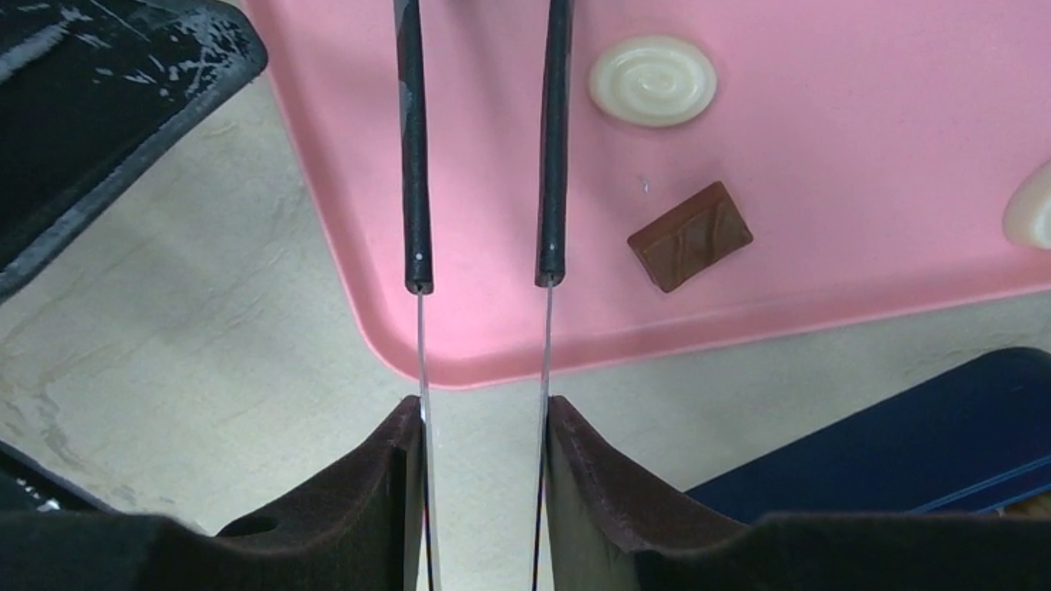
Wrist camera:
The brown bar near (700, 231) narrower than 1 centimeter? Write 1 for yes and 0 for no.
=> 0
Would a person carrying the pink tray near (897, 103) over to the brown bar have to move it toward the right or the left side of the photo?
=> Left
Compared to the pink tray near (897, 103), is the brown bar down or up on screen?
=> Down
